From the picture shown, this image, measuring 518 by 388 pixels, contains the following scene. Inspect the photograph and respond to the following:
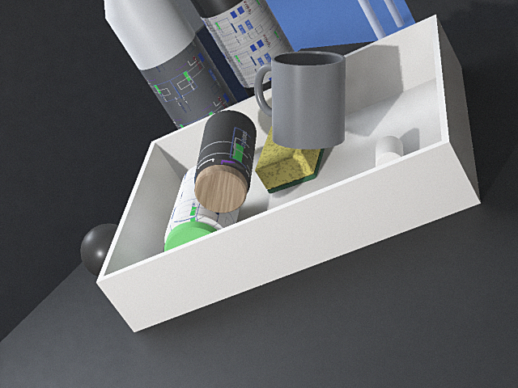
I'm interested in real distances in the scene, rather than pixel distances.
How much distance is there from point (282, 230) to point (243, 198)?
0.09 metres

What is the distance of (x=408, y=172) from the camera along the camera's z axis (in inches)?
37.42

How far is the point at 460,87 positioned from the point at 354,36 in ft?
8.54

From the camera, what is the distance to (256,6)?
1.34 meters

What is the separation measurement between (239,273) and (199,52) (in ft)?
1.26

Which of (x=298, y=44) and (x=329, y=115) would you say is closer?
(x=329, y=115)

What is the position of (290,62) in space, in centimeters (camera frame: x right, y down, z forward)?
(3.6, -15.1, 115.6)

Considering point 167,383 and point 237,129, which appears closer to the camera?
point 167,383

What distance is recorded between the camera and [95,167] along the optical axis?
5.597 feet

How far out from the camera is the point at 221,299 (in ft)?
3.47

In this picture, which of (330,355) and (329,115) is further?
(329,115)

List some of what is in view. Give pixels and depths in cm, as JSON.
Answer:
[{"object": "mug", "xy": [305, 99], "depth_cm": 109.4}, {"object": "cylinder", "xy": [388, 149], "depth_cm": 106.8}]

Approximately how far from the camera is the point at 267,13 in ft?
4.45

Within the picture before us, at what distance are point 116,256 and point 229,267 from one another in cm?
14.7

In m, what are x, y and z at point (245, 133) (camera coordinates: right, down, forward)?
(-0.015, -0.067, 1.124)

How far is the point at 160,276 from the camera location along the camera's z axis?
1.05 metres

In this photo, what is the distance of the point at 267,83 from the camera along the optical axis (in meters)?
1.38

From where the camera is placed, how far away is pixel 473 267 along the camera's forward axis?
34.88 inches
